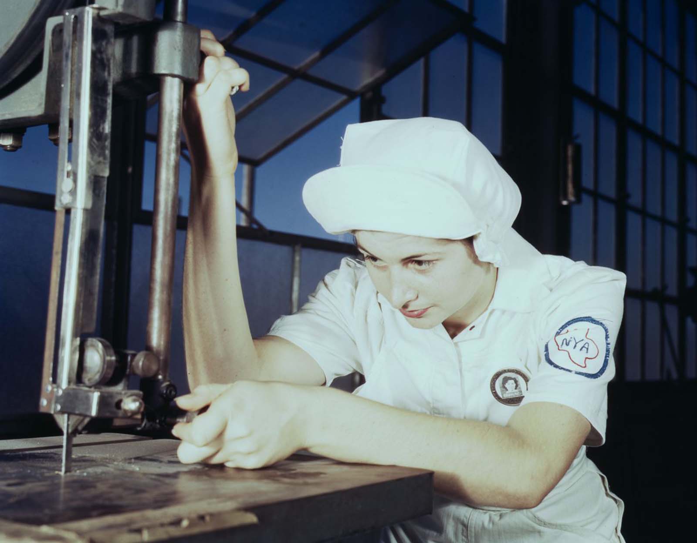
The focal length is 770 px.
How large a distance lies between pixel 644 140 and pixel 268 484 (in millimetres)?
5954

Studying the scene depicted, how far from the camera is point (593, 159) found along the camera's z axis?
208 inches

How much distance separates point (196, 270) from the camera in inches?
46.3

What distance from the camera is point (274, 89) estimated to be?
2.71 m

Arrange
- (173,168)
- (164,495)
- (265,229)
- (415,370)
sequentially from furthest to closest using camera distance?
1. (265,229)
2. (415,370)
3. (173,168)
4. (164,495)

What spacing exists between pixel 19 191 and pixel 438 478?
1.47 metres

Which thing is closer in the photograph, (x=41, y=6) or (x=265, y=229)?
(x=41, y=6)

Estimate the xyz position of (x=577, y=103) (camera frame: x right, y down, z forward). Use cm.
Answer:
(153, -112, 513)

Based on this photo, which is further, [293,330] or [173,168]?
[293,330]

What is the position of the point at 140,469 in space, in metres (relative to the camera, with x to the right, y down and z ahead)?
(-0.23, 0.21, 0.83)

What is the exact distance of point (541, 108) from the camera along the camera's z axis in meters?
4.52

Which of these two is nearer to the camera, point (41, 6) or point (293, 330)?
point (41, 6)

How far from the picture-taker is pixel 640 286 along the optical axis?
19.0ft

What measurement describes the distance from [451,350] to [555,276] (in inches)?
8.2

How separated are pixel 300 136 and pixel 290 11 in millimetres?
474

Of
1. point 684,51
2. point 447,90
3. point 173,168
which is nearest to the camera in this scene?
point 173,168

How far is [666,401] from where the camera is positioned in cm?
548

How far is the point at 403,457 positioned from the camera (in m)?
0.87

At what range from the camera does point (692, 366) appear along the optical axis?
21.4 feet

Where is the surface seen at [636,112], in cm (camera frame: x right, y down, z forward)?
(225, -125, 599)

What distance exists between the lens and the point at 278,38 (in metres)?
2.64

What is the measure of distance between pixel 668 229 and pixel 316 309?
5632 millimetres

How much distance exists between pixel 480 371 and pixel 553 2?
392 centimetres
